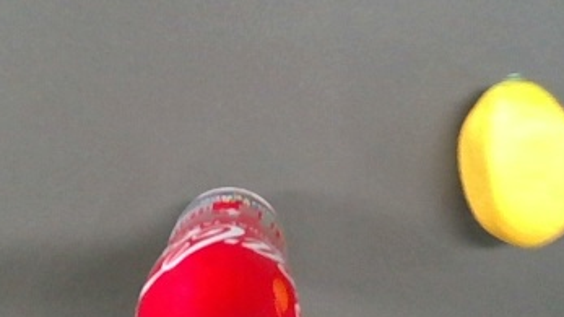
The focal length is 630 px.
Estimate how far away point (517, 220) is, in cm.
31.0
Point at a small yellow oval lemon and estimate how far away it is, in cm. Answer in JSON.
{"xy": [520, 163], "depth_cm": 30.6}
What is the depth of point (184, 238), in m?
0.197
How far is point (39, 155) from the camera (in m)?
0.339
